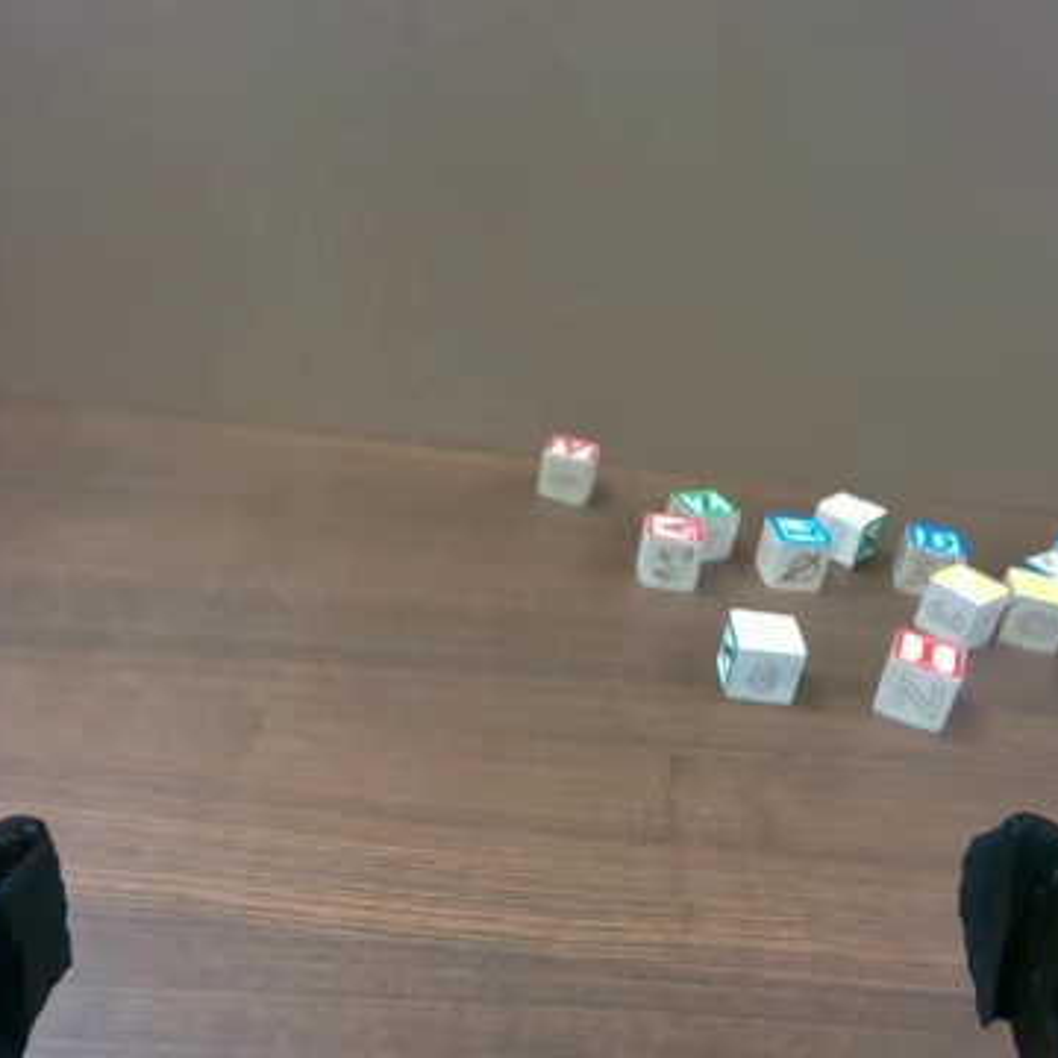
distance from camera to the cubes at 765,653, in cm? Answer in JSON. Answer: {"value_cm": 41.3}
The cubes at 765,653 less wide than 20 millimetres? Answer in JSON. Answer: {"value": false}
